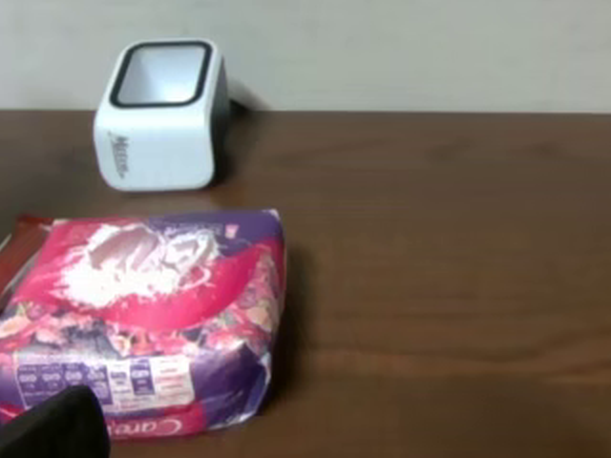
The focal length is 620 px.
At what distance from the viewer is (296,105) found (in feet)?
2.020

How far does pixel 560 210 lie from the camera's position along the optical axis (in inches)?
16.81

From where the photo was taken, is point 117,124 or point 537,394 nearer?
point 537,394

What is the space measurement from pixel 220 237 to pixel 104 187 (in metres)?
0.223

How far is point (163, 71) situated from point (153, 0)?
113 millimetres

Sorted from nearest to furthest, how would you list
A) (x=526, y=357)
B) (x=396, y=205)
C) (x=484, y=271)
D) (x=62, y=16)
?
(x=526, y=357) < (x=484, y=271) < (x=396, y=205) < (x=62, y=16)

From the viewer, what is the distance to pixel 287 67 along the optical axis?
59.6 centimetres

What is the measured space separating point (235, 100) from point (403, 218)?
10.24 inches

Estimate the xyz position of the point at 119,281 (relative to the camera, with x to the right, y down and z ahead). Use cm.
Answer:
(-8.5, 2.4, 30.8)

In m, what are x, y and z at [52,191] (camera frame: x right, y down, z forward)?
(-0.196, -0.030, 0.522)

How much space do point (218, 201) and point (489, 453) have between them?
0.937ft

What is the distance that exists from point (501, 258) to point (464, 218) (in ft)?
0.170

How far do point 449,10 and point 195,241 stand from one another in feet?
1.129

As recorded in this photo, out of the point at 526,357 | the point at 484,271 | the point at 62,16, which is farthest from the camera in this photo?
the point at 62,16

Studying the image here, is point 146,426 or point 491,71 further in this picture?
point 491,71

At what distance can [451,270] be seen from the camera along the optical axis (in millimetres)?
384

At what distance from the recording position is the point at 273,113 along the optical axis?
61.8cm

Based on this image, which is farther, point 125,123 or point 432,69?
point 432,69

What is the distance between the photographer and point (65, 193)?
0.517 meters

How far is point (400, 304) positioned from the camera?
364mm

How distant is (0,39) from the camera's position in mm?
636

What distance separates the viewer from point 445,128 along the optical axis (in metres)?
0.557

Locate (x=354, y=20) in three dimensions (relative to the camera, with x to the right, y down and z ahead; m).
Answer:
(0.045, -0.190, 0.557)
